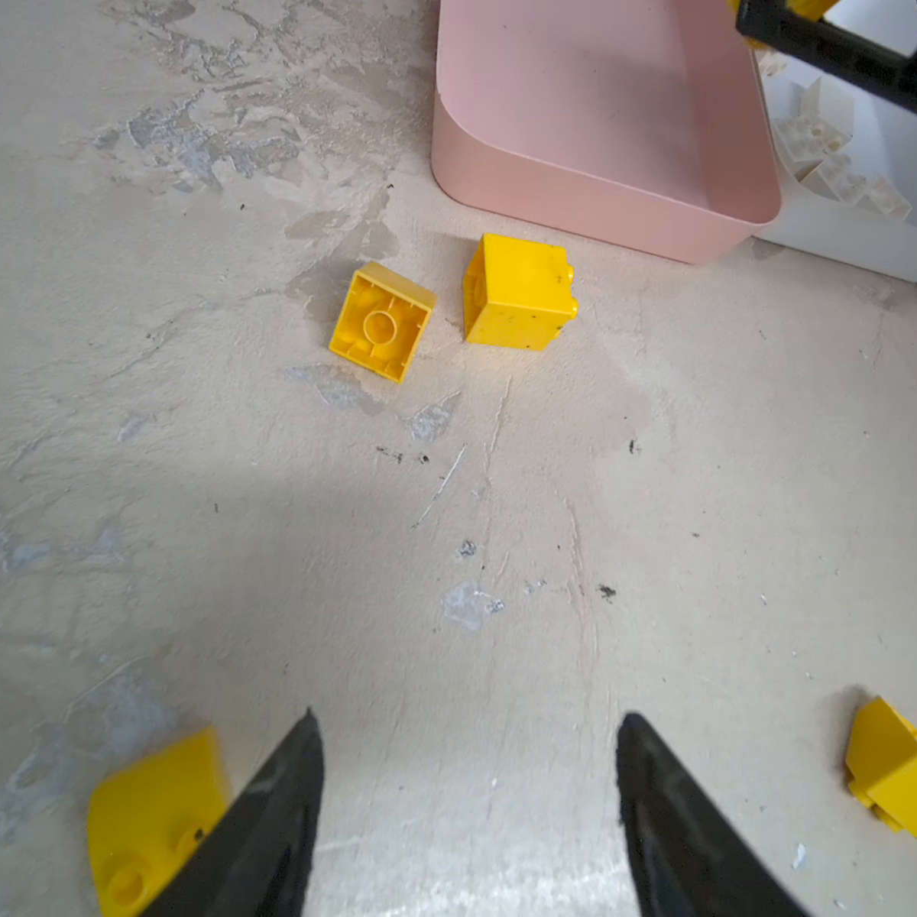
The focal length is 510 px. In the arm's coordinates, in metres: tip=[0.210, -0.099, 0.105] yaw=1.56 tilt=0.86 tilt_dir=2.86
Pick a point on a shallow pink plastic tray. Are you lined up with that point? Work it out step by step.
Shallow pink plastic tray: at (602, 116)
Where the gripper would land, going straight down: (382, 696)
Error right in the picture ~ 0.112 m
Error up in the picture ~ 0.289 m
Picture right, in the arm's axes = (cos(yaw), sin(yaw)) = (cos(1.56), sin(1.56)) = (0.011, 1.000)
Picture up, in the arm's axes = (-sin(yaw), cos(yaw)) = (-1.000, 0.011)
Move = error right * picture right + error up * picture up = 0.112 * (0.011, 1.000) + 0.289 * (-1.000, 0.011) = (-0.288, 0.115) m
Goal = tip + move = (0.210, -0.099) + (-0.288, 0.115) = (-0.078, 0.016) m
Distance to move = sqrt((-0.288)**2 + 0.115**2) = 0.310 m
Lined up (within 0.02 m)? 0.310 >= 0.02, so no
